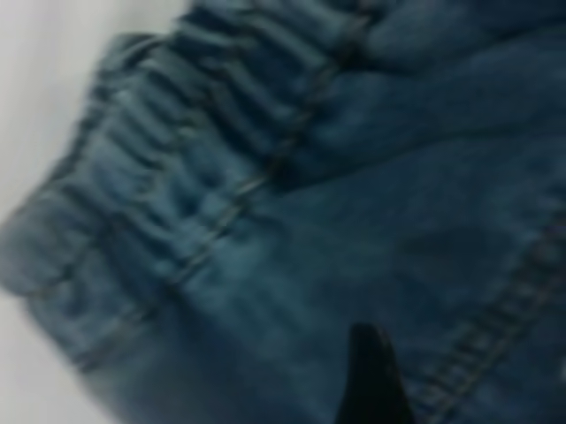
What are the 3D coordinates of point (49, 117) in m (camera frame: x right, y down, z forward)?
(-0.088, -0.039, 0.208)

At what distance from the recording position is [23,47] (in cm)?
20.1

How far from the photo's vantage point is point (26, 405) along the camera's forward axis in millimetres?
266

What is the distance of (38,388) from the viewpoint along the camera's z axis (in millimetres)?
261

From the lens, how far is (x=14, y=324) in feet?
0.834

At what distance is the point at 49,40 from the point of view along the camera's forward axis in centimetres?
20.0

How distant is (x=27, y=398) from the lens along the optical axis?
26.4cm

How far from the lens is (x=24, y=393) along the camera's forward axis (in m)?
0.264

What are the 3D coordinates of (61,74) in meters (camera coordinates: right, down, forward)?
(-0.081, -0.053, 0.202)

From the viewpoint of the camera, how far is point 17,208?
9.06 inches

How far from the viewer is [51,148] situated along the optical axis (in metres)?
0.213
